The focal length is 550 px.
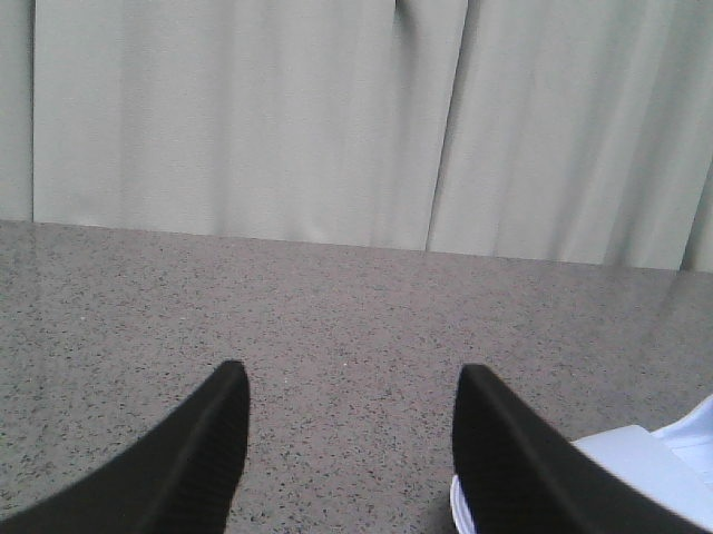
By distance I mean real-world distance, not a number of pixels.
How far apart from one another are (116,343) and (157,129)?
0.787 ft

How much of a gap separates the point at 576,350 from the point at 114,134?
483mm

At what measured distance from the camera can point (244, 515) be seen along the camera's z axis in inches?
11.07

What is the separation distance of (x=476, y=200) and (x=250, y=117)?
28.3 cm

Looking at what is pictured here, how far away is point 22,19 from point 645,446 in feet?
1.893

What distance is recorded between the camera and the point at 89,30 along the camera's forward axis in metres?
0.494

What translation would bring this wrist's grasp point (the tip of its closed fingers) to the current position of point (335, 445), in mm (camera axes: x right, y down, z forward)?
(-13, 91, 223)

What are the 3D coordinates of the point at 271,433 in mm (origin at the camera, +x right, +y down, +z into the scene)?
(-53, 116, 338)

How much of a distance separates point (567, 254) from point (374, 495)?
519 mm

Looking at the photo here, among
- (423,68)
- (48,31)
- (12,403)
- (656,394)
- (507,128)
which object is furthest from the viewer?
(507,128)

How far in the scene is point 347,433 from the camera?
350 mm

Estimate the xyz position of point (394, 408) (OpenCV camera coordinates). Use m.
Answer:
(0.026, 0.114, 0.381)

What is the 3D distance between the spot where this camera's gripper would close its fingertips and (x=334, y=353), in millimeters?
320

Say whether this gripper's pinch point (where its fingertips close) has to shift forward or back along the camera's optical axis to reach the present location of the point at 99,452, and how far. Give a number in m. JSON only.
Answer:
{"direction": "forward", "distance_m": 0.186}

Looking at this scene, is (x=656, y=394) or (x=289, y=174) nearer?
(x=656, y=394)

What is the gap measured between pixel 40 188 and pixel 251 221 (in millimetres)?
209

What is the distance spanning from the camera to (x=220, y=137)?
579 millimetres

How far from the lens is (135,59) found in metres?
0.513

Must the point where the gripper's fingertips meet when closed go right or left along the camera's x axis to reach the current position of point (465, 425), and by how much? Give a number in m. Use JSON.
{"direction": "right", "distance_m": 0.021}

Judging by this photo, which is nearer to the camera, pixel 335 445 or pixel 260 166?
pixel 335 445

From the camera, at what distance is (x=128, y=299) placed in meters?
0.452

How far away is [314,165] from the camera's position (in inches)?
24.03

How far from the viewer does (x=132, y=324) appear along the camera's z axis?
0.421 meters

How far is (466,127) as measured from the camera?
0.624 m

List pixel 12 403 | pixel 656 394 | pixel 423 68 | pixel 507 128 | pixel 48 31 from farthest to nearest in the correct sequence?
1. pixel 507 128
2. pixel 423 68
3. pixel 48 31
4. pixel 656 394
5. pixel 12 403

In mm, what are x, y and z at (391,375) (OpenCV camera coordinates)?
(26, 100, 418)

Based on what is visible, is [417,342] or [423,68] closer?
[417,342]
